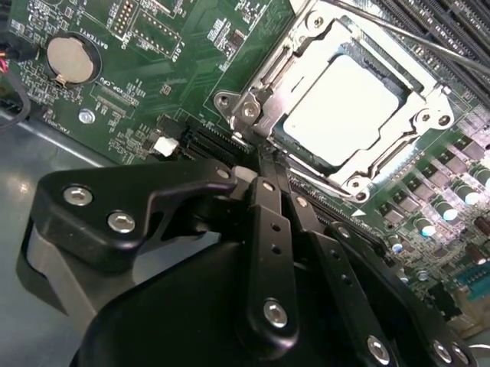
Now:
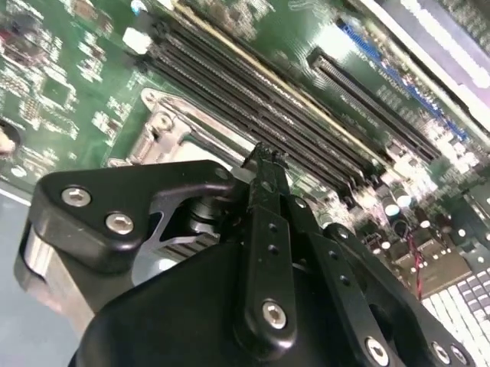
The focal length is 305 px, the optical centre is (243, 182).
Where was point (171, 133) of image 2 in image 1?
[322, 44]
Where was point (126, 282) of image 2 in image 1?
on the gripper
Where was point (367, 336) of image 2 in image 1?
on the gripper
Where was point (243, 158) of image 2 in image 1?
[404, 85]
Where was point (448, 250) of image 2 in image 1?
out of view
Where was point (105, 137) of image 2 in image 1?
[220, 58]
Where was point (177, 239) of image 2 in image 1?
on the gripper
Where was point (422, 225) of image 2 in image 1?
out of view
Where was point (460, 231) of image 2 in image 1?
out of view
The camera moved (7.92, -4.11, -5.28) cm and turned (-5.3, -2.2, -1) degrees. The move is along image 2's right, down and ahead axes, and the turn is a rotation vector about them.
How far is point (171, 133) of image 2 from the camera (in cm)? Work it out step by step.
Match in image 1: (322, 44)
Lens distortion: small
Without the rotation = (322, 44) rotated by (5.3, 2.2, 1) degrees = (342, 8)
Shift in x = 342 - 171 = 171 px
Pixels from centre = 342 - 243 = 99 px
Depth = (focal length · move right - pixels from centre · move ahead) / shift = (305 · 7.92 - 99 · (-5.28)) / 171 = (2415.6 - (-522.72)) / 171 = 2938.32 / 171 = 17.2 cm
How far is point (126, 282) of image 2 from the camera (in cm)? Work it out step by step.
Match in image 1: it moves with the camera, so can't triangulate
Depth ≈ 7.0 cm
